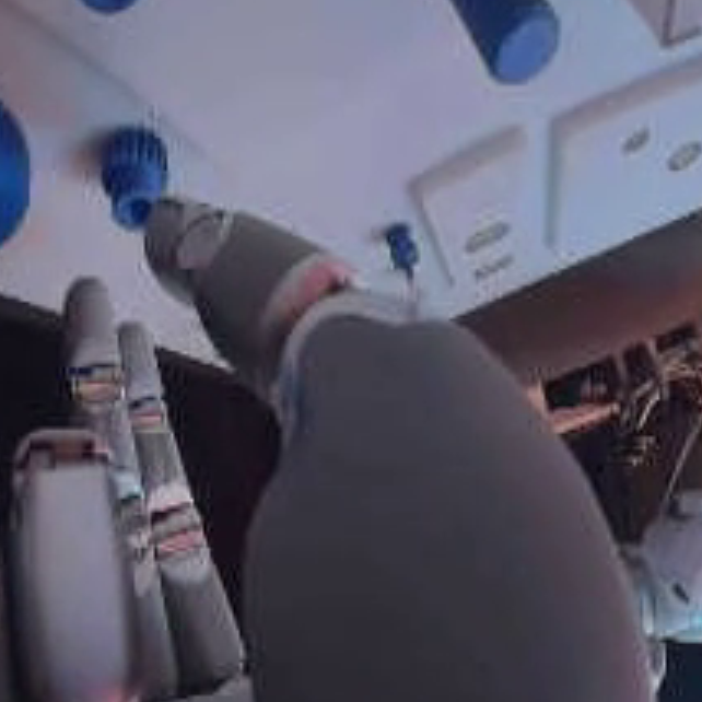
the spot at pixel (454, 264) depth (from camera) - 0.252 meters
the spot at pixel (336, 34) depth (from camera) - 0.108 meters
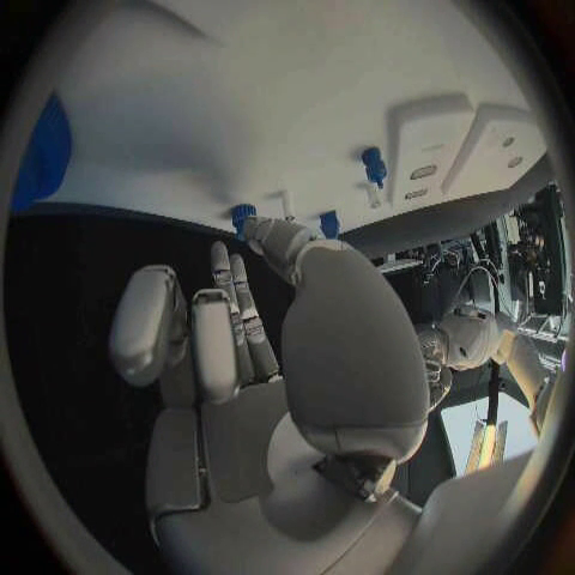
the spot at pixel (150, 198) depth (from camera) - 0.085 meters
the spot at pixel (364, 224) depth (from camera) - 0.217 meters
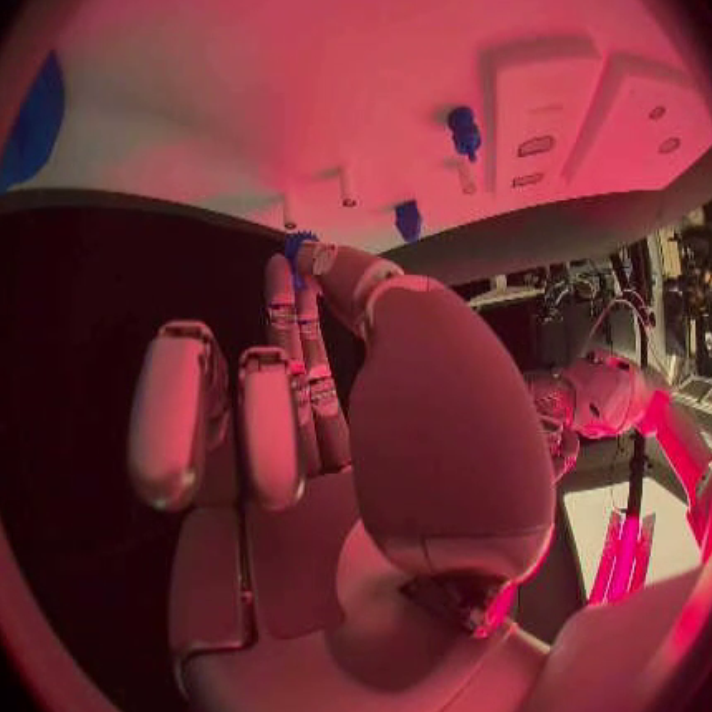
the spot at pixel (502, 196) depth (from camera) - 0.148 meters
the spot at pixel (235, 153) depth (from camera) - 0.083 meters
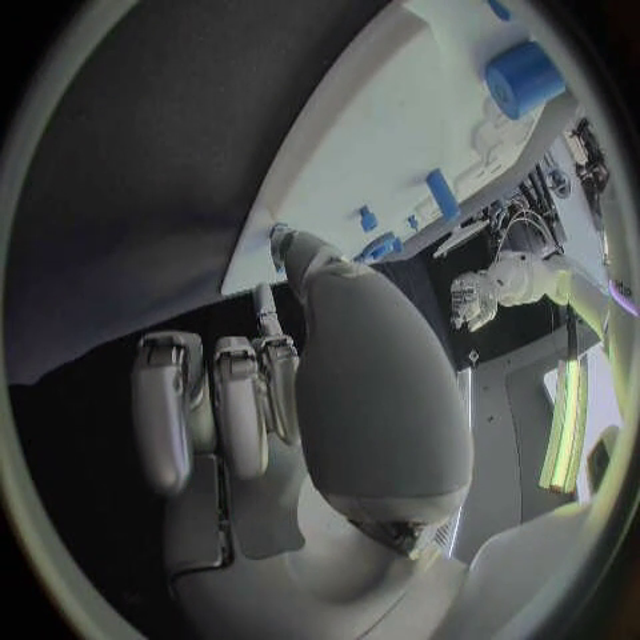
the spot at pixel (404, 198) depth (from camera) - 0.144 meters
the spot at pixel (158, 298) depth (from camera) - 0.119 meters
